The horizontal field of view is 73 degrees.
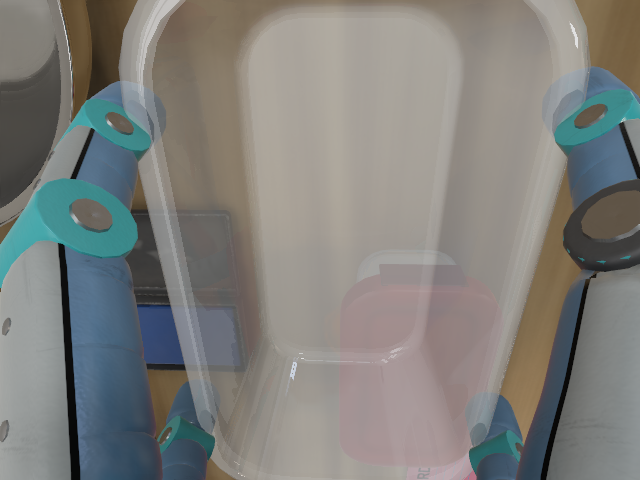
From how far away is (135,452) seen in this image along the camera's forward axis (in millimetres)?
46

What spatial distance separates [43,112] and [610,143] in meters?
0.280

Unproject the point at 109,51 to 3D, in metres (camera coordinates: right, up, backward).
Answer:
(-0.123, 0.110, -0.251)

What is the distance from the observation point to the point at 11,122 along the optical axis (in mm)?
254

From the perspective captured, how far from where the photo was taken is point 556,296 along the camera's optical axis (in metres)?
0.325

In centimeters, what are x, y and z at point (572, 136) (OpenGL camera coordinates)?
(4.6, 1.9, -7.8)

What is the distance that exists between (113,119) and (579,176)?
84mm

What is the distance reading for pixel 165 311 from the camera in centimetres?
33.2

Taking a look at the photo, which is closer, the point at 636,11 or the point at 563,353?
the point at 563,353

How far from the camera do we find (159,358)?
1.174 ft

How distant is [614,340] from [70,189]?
0.239 feet

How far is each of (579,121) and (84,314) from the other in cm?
8.6

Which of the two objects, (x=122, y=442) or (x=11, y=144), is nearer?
(x=122, y=442)

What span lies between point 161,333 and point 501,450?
0.282m

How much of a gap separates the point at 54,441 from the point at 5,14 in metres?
0.289

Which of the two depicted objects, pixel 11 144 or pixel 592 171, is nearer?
pixel 592 171

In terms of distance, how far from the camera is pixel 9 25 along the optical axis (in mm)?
245

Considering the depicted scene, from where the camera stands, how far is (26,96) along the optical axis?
0.256 metres

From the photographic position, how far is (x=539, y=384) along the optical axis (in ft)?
1.221

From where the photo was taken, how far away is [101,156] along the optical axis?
2.88 inches

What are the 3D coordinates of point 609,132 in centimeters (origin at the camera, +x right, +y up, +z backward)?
(4.8, 1.8, -7.1)

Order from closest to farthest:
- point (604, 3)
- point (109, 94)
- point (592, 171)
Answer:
point (592, 171), point (109, 94), point (604, 3)

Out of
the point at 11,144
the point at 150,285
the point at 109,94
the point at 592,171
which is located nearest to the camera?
the point at 592,171
